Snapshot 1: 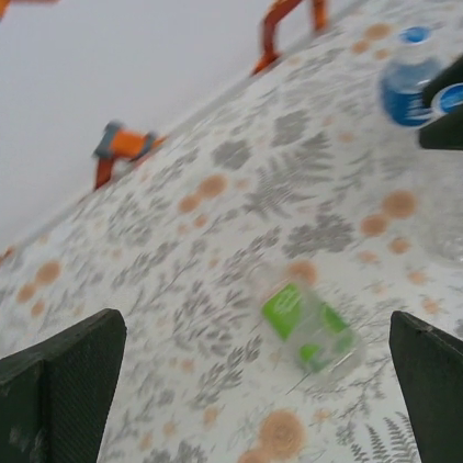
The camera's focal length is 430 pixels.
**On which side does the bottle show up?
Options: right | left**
right

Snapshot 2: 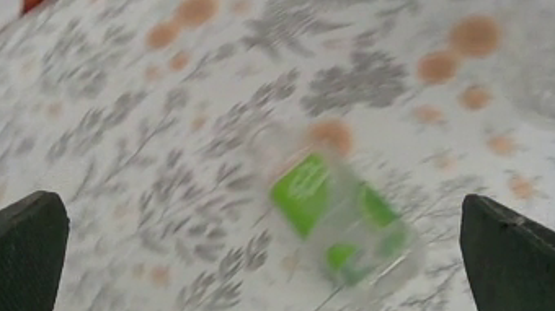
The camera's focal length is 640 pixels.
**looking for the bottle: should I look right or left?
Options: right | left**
right

